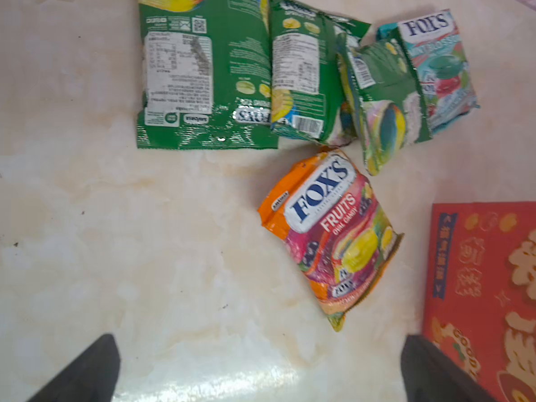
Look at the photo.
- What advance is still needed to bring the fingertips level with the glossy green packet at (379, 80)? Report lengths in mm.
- 255 mm ahead.
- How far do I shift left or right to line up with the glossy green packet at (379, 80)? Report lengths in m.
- Around 0.126 m right.
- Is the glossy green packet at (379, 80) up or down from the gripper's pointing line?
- Move the gripper up.
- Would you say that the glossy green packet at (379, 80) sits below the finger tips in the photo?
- No.
